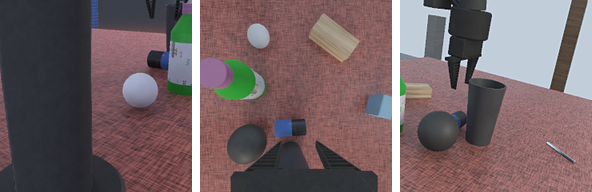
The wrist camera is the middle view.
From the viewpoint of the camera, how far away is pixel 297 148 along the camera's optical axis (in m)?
0.18

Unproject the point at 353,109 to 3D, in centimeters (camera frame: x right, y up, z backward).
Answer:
(13.2, -3.1, -23.1)

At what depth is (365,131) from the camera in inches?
9.14

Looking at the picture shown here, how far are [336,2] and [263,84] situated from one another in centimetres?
25.6

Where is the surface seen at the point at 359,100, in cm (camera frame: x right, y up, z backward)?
(14.7, -1.0, -23.2)

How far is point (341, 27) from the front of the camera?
0.666 ft

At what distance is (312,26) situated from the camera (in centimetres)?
22.7

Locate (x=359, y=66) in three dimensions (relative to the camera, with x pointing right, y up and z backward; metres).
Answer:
(0.147, 0.068, -0.234)

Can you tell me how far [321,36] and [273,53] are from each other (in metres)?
0.11

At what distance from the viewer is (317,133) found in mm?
223

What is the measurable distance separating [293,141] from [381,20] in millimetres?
350

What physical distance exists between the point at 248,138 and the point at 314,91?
15.9 cm

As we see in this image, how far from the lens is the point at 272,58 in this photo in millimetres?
218

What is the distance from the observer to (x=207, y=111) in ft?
0.67

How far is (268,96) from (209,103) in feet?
0.42

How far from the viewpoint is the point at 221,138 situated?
20.7 cm

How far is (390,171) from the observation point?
235mm
